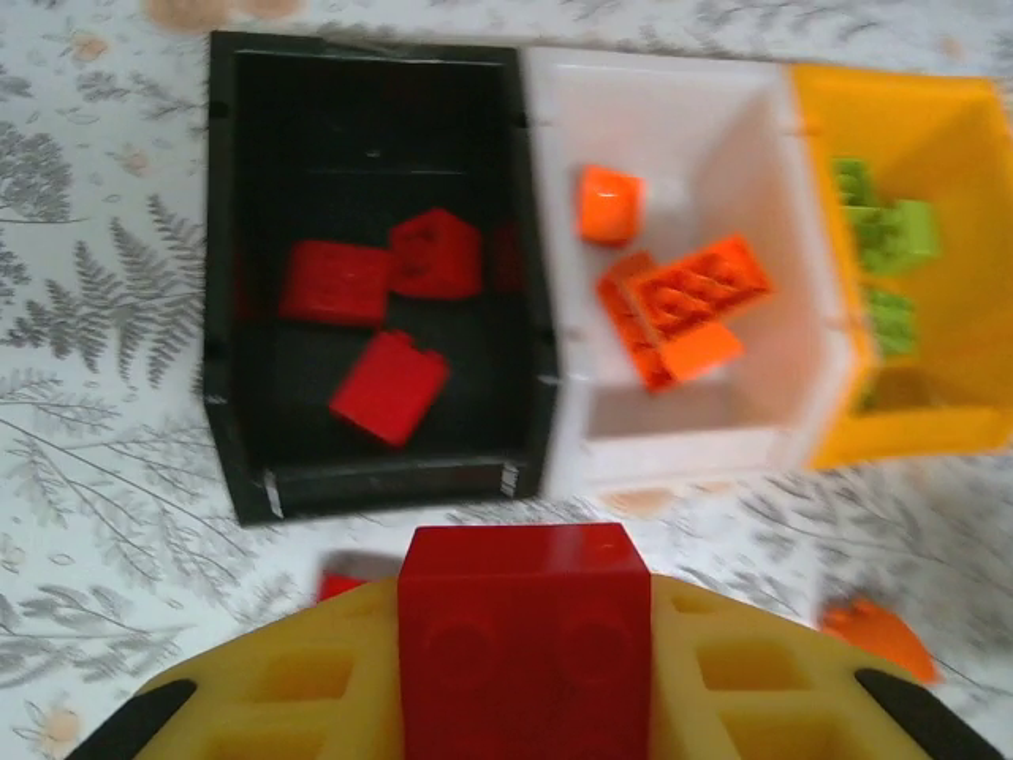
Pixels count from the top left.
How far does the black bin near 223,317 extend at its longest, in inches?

7.0 inches.

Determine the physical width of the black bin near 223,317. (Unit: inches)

4.6 inches.

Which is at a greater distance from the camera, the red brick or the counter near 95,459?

The counter.

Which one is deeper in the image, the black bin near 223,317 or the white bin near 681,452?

The white bin.

